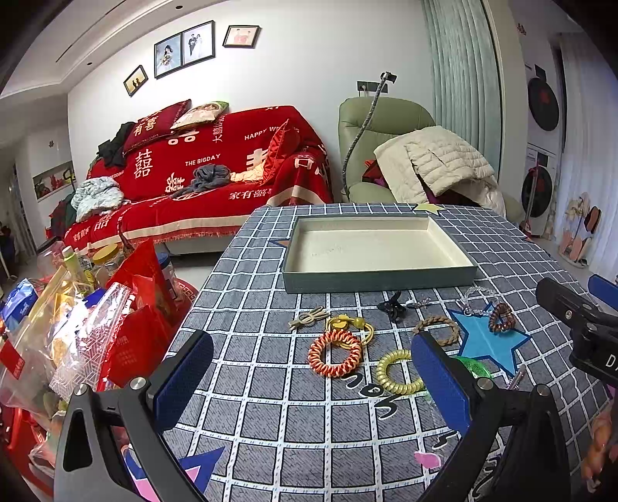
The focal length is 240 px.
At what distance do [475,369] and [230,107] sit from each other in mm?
2212

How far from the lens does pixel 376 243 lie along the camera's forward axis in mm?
438

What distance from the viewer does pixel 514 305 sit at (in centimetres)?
25.9

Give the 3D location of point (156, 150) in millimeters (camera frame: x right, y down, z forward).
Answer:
(-1320, -970, 1542)

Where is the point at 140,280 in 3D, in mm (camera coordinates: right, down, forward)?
(-321, 30, 361)

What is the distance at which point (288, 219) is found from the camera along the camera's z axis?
574 millimetres

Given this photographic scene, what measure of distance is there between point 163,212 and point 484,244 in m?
1.522

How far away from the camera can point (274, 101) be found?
1604mm

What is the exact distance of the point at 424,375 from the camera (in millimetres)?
88

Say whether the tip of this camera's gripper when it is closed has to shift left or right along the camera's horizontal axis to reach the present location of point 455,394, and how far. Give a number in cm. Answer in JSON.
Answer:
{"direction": "right", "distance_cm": 4.9}

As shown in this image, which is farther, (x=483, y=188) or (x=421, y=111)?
(x=421, y=111)

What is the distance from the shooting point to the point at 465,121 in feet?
3.771

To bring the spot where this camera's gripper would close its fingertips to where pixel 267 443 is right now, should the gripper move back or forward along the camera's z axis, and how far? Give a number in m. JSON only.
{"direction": "forward", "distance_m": 0.027}

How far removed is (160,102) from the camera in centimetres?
154.0

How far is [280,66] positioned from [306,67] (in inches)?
8.47

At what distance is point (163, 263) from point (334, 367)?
0.547 m

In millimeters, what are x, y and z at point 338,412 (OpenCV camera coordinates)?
(23, 131, 182)

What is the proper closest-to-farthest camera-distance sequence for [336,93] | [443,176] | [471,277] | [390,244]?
[471,277] < [390,244] < [443,176] < [336,93]

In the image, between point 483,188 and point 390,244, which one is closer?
point 390,244

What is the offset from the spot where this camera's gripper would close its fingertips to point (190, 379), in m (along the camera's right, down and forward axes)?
(-0.048, 0.011, -0.052)

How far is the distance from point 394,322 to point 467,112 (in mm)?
1647

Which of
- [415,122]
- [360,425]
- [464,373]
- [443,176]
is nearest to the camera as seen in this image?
[464,373]

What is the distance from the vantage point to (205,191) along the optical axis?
1.283 m

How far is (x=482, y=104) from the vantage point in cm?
92.7

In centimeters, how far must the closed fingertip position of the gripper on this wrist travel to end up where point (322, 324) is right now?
15.3

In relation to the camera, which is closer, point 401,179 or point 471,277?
point 471,277

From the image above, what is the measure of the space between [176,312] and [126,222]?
3.737 ft
